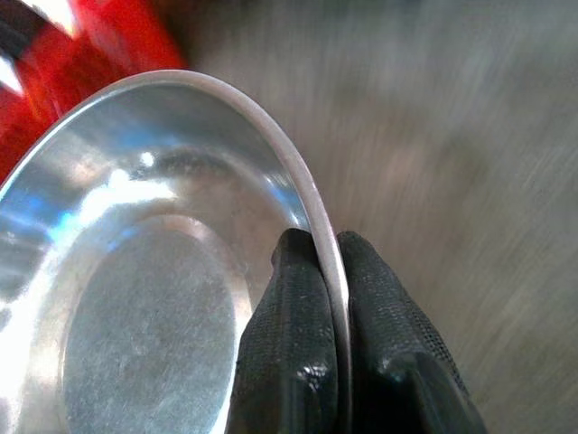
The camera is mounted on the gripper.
Estimate how far from the lens the spot at [372, 75] is.
[A] 17 cm [B] 10 cm [C] 5 cm
A

how far away is the spot at [132, 112] from the camera in this shot
[A] 1 cm [B] 6 cm [C] 14 cm [D] 3 cm
C

How far back from the lens is the spot at [39, 344]?
[A] 8 cm [B] 16 cm [C] 4 cm
B

How much extra distance from the camera does the spot at [356, 60] have compared with the spot at [166, 406]?
[A] 6 cm [B] 12 cm
A

In the actual world, the spot at [356, 60] is how far from the spot at [281, 344]?
[A] 31 cm [B] 16 cm
B

